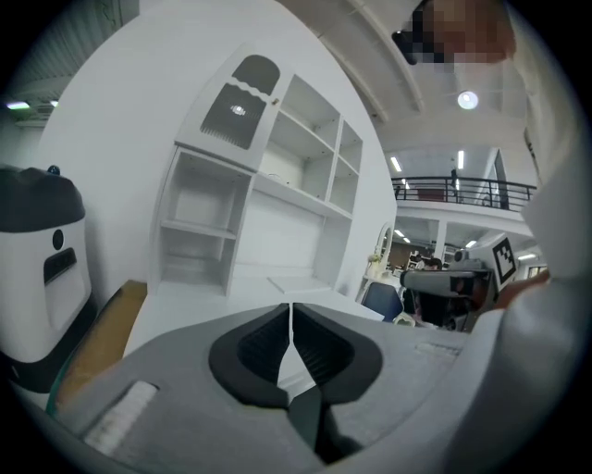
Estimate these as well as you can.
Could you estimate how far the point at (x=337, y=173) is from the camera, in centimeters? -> About 95.1 centimeters.
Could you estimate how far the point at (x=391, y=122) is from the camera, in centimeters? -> About 370.1 centimeters.
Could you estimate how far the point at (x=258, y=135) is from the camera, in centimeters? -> About 44.9 centimeters.
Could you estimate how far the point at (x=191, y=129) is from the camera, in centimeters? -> About 31.7 centimeters.
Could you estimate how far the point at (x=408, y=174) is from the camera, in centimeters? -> About 411.9 centimeters.
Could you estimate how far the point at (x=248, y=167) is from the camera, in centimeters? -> About 45.2 centimeters.
